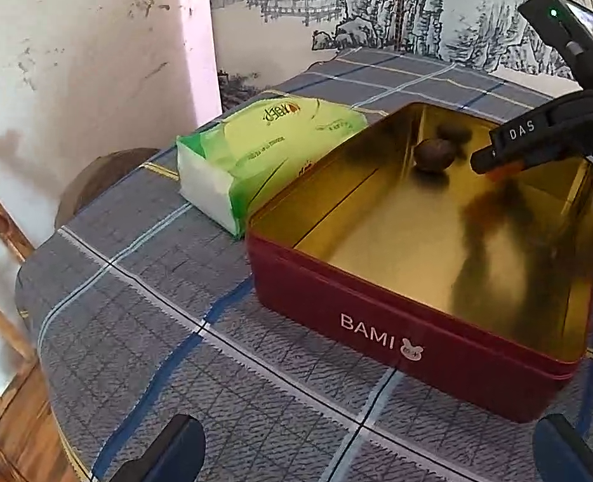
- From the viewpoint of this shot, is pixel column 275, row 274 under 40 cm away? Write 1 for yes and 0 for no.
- 1
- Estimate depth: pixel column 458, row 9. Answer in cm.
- 65.8 cm
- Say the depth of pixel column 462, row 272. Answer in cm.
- 23.1 cm
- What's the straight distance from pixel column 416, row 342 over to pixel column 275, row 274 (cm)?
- 7.7 cm
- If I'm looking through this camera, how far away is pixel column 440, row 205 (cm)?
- 28.8 cm
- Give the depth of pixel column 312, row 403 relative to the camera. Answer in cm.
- 17.3 cm
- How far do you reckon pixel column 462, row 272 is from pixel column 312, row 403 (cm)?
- 12.8 cm
